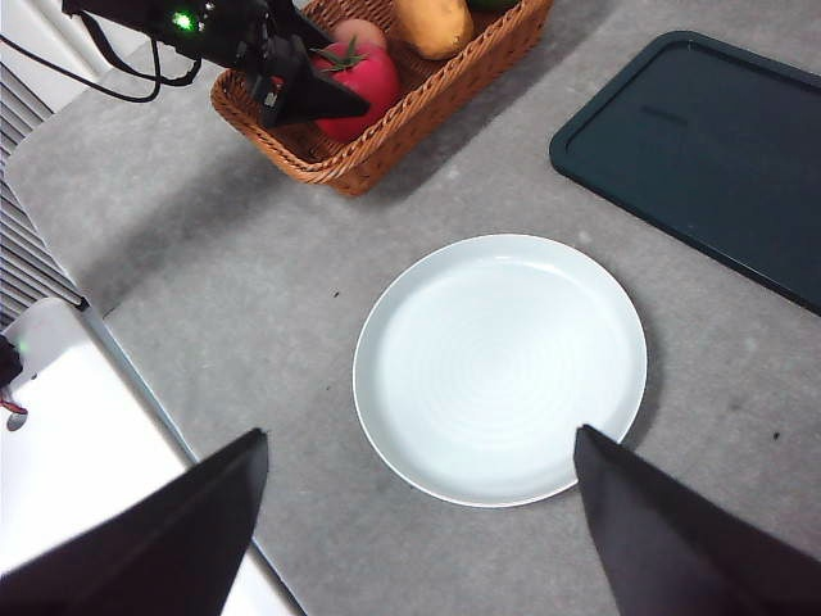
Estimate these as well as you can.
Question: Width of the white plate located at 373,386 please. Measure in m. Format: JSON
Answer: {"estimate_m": 0.184}

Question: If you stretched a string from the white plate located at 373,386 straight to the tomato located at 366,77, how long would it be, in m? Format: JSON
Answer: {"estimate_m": 0.250}

